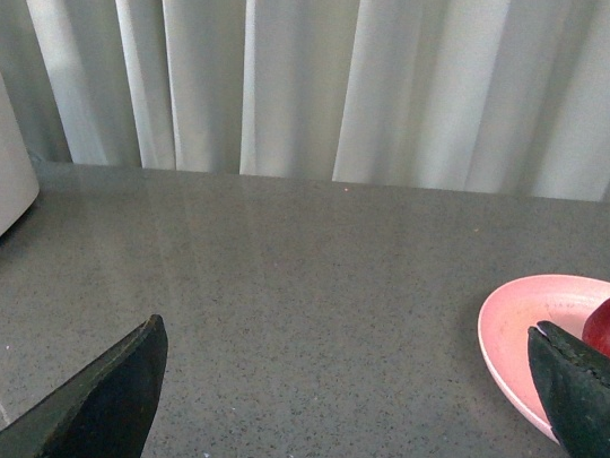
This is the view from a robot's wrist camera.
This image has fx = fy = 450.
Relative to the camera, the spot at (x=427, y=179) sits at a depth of 72.4 cm.
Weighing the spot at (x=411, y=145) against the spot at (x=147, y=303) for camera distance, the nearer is the spot at (x=147, y=303).
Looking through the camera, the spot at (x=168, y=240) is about 58.9 cm away.
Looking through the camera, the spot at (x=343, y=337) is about 43.1 cm away.
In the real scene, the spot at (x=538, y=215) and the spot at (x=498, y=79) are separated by 20.0 cm, point to point.
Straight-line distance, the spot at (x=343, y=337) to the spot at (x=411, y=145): 39.0 cm.
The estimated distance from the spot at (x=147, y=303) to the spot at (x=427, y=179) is 46.8 cm.
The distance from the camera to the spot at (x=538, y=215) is 64.9 cm.
